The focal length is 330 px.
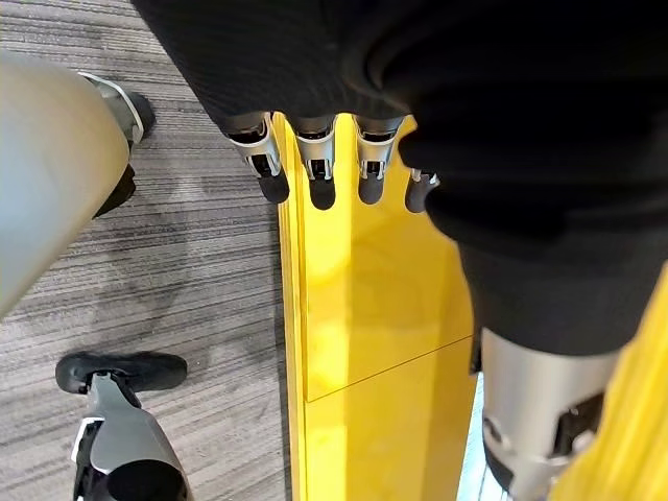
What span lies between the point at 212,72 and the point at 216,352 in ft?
1.99

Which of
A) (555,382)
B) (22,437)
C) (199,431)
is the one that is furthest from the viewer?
(199,431)

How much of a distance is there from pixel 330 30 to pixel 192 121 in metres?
0.53

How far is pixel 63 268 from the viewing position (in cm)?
47.9

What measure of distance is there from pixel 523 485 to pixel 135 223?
1.874 feet

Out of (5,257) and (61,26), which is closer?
(5,257)

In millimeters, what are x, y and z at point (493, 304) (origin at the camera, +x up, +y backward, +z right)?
(-6, -60, 28)

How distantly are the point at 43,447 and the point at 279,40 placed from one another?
0.74 metres

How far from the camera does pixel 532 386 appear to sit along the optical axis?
6.1 cm

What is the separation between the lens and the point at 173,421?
60.9 centimetres

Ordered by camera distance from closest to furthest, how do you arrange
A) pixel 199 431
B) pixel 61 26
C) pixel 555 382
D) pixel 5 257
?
1. pixel 555 382
2. pixel 5 257
3. pixel 61 26
4. pixel 199 431

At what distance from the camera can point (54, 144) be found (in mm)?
156

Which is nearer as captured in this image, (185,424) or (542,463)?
(542,463)

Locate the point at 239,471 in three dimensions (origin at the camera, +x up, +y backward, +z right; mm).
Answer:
(-433, -704, -218)

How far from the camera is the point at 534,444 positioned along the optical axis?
2.58 inches

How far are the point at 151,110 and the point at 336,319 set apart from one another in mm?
405

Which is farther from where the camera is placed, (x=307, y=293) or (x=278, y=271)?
(x=278, y=271)

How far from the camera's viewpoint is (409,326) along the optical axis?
1.819 feet

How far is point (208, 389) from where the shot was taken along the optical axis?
62.2cm

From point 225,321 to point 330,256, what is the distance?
10.97 inches

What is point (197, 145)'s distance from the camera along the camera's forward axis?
1.682 feet

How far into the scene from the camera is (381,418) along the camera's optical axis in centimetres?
58.9

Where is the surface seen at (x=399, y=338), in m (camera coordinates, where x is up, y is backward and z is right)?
(-0.117, -0.552, 0.098)
